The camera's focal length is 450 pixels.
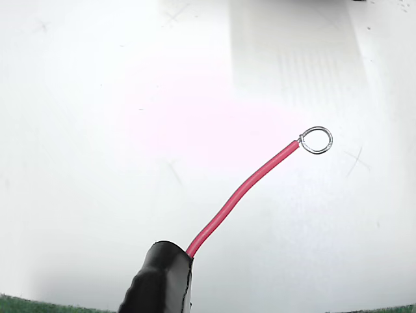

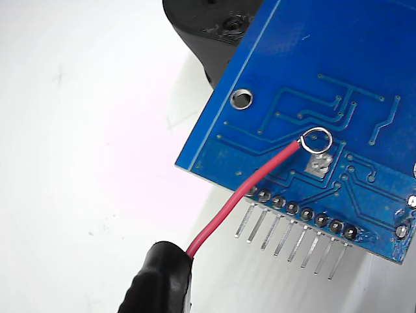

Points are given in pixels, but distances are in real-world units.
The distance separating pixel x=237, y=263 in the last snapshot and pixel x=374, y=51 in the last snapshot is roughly 12.1 cm.
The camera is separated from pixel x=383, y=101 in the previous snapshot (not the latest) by 26.8 cm.
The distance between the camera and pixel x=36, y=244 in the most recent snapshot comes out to 25.3 cm.
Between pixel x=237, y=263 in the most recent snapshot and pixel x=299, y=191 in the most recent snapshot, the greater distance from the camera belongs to pixel x=237, y=263 in the most recent snapshot.
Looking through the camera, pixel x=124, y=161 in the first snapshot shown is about 25.1 cm away.
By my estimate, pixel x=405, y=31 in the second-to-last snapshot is 29.4 cm from the camera.
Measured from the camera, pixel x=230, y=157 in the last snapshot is 15.2 cm away.
